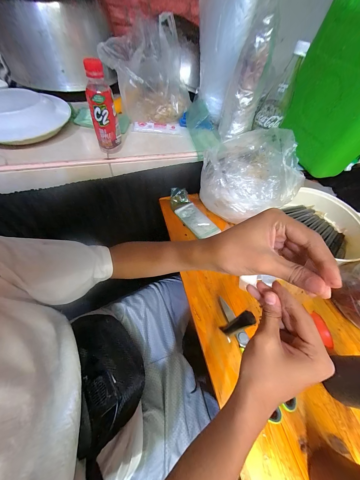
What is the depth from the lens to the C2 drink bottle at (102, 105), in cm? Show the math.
Opposite edges: (89, 57), (113, 153)
Physical size across the line of sight ≈ 20.5 cm
Size in the image = sqrt((113 - 89)^2 + (153 - 57)^2) = 99 px
Focal length ≈ 180 px
Distance = focal length * physical size / size in the image = 180 * 20.5 / 99 = 37.3 cm
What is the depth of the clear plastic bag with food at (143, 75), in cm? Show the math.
Opposite edges: (139, 18), (161, 124)
Physical size across the line of sight ≈ 28.9 cm
Size in the image = sqrt((161 - 139)^2 + (124 - 18)^2) = 108 px
Distance = focal length * physical size / size in the image = 180 * 28.9 / 108 = 48.2 cm
